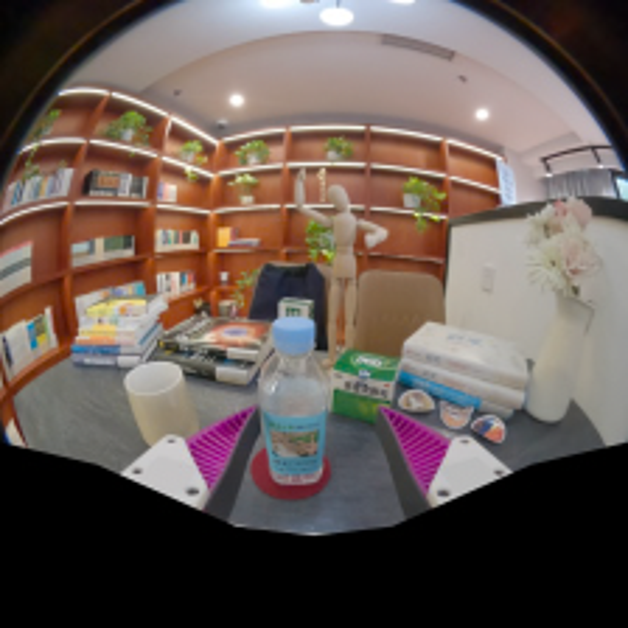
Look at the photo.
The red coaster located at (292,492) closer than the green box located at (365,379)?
Yes
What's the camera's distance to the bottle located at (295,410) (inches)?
That's 5.9 in.
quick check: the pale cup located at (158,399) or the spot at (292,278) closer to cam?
I'd say the pale cup located at (158,399).
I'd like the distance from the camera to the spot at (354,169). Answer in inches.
Approximately 90.7 in.
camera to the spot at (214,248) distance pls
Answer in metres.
2.725 m from the camera.
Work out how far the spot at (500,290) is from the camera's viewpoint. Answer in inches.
The spot at (500,290) sits about 27.4 in away.
